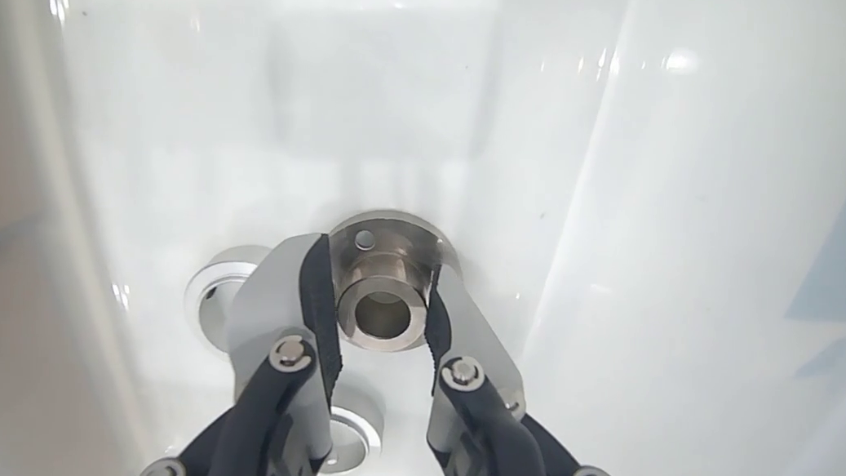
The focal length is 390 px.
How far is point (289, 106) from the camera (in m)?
0.124
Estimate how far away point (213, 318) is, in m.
0.160
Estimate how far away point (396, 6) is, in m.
0.110
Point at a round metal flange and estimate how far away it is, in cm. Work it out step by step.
Position in the image: (386, 255)
Edges: (389, 211), (405, 349)
Apparent size = √((405 − 389)² + (349 − 211)²) = 139 px
Real size ≈ 4.7 cm
Distance from the camera = focal length × real size / apparent size = 390 × 4.7 / 139 = 13.2 cm
